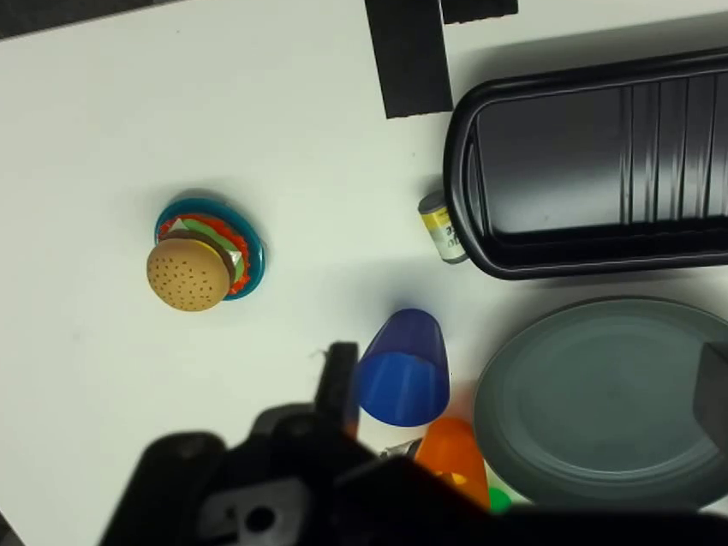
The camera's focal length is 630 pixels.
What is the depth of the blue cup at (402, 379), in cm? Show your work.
Real size ≈ 9.5 cm
Edges: (395, 313), (408, 426)
Size in pixels = √((408 − 395)² + (426 − 313)²) = 114 px
Distance = focal length × real size / size in pixels = 630 × 9.5 / 114 = 52.5 cm
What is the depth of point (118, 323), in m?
0.612
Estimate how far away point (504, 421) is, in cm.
58.3
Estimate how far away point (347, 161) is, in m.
0.494
